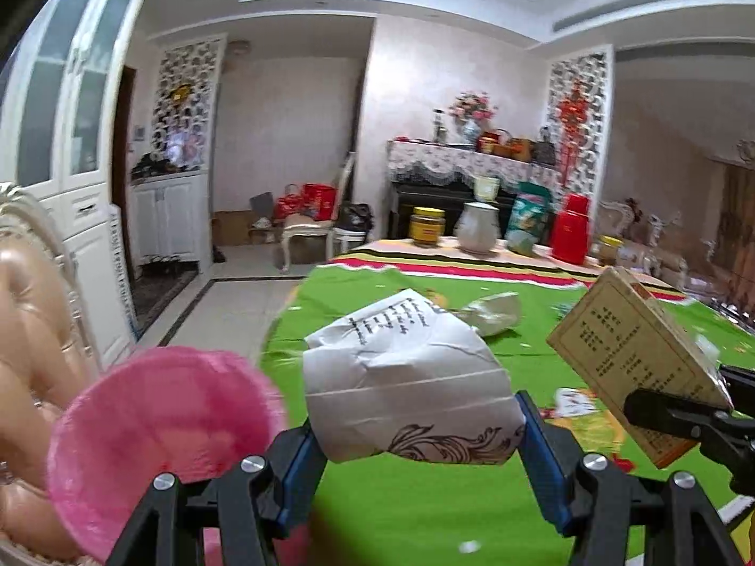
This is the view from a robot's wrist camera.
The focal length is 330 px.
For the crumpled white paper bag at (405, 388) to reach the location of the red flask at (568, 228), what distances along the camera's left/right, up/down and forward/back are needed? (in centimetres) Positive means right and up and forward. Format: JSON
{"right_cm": 48.9, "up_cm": 32.0, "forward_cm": 90.6}
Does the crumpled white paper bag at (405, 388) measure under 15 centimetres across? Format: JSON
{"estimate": true}
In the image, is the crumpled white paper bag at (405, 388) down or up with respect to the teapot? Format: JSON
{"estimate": "down"}
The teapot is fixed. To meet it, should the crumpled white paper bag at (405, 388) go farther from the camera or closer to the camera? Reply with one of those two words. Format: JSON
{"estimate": "farther"}
